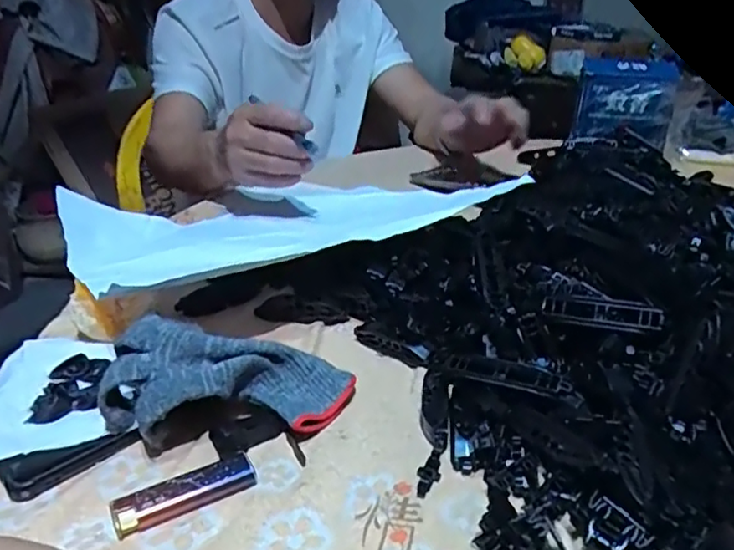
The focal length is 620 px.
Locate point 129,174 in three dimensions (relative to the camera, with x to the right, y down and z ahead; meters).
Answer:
(-0.614, -0.260, 1.591)

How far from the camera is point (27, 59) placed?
6.962 ft

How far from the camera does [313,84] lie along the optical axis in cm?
114.3

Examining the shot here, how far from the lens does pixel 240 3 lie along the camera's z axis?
1080 mm

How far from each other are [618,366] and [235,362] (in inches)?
9.61

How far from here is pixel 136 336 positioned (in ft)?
1.335

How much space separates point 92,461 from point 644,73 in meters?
0.904

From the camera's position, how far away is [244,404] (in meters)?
0.410

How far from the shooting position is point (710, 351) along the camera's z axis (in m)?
0.366

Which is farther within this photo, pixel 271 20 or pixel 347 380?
pixel 271 20

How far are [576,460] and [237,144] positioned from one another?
0.481 meters

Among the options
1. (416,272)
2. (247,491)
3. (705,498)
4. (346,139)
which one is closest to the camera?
(705,498)

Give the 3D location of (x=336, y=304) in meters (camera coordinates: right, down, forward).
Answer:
(-0.027, 0.026, 0.530)

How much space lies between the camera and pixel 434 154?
101.3 cm

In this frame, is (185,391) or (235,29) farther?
(235,29)

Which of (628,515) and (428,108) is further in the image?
(428,108)

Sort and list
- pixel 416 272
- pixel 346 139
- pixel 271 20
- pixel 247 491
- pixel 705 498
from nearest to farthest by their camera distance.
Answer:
pixel 705 498 < pixel 247 491 < pixel 416 272 < pixel 271 20 < pixel 346 139

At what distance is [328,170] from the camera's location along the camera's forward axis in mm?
989

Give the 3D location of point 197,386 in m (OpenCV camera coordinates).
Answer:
(-0.103, 0.068, 0.376)

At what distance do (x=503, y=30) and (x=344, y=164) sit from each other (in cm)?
169.5

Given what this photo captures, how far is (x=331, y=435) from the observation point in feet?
1.322

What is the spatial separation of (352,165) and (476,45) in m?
1.752

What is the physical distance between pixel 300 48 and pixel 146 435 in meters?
0.901
